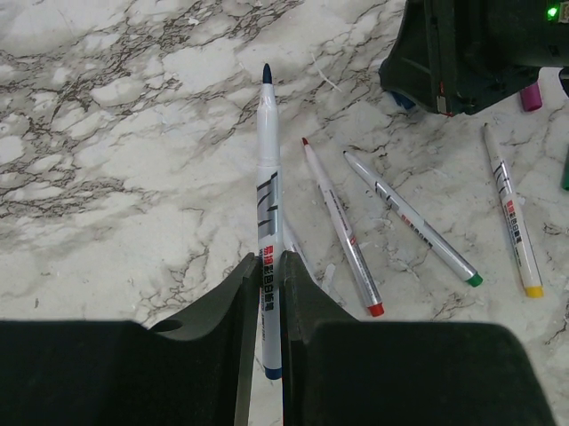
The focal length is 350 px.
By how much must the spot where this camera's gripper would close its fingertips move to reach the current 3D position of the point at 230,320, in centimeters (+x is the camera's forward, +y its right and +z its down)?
(-7.1, -0.6, 0.5)

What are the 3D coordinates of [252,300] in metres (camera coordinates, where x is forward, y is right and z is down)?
(0.111, -0.011, 0.026)

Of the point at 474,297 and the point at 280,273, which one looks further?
the point at 474,297

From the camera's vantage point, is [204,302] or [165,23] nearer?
[204,302]

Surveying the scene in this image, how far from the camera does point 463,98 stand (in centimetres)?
17.7

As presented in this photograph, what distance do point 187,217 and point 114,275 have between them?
0.206 feet

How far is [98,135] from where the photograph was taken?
0.850 feet

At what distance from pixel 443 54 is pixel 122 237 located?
0.228 meters

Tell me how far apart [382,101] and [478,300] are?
0.528ft

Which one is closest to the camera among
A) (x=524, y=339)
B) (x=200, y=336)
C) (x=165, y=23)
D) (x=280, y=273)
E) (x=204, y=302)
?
(x=200, y=336)

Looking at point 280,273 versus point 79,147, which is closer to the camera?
point 280,273

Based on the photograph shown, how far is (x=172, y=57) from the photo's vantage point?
274 mm

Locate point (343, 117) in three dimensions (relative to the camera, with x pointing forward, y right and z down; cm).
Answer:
(26.5, 4.2, -7.6)

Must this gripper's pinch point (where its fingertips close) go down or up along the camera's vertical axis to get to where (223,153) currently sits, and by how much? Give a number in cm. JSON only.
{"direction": "up", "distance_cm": 6.6}

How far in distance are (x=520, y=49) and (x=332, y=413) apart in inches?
6.84

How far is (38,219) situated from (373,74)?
0.892ft

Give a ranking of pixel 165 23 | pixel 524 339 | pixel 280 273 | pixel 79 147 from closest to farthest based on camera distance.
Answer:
pixel 280 273 < pixel 524 339 < pixel 79 147 < pixel 165 23

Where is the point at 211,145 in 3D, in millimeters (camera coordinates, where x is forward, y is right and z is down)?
(259, -57, -53)

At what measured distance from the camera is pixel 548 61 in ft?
0.464

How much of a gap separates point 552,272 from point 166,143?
11.53 inches

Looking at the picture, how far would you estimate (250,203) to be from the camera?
0.821 ft

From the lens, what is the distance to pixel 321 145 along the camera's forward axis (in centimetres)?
26.0

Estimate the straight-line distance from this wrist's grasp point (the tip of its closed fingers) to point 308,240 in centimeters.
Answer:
9.8

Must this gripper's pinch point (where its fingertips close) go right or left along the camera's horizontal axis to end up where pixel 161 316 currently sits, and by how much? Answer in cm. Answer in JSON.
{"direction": "left", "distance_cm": 7.8}

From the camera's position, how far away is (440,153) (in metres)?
0.260

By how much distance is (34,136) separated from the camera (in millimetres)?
258

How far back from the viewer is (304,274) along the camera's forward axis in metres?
0.114
